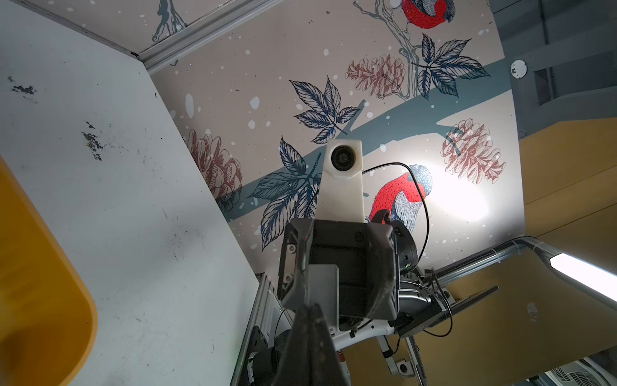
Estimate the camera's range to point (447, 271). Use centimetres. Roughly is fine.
79 cm
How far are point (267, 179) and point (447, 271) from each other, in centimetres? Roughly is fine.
71 cm
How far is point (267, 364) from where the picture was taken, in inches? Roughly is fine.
19 in
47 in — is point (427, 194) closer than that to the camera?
yes
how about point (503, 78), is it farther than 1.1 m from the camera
no
